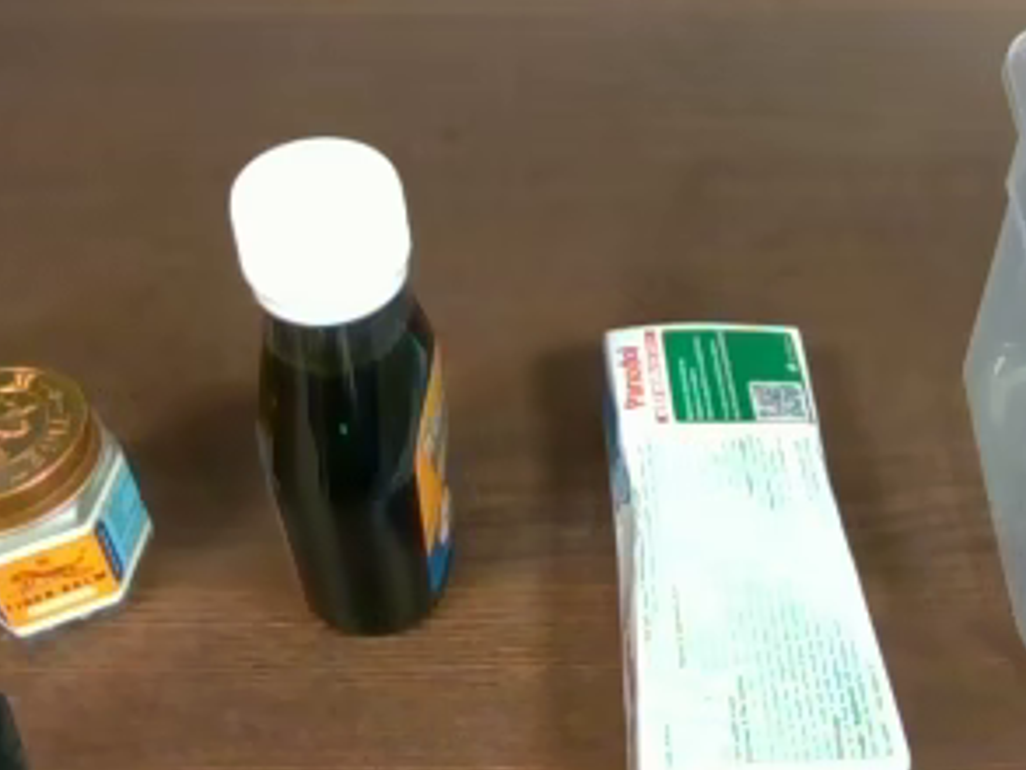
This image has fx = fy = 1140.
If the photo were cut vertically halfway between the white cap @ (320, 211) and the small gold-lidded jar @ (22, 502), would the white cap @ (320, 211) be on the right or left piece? Right.
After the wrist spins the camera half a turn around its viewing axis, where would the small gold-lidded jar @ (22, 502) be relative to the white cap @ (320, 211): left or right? Right.
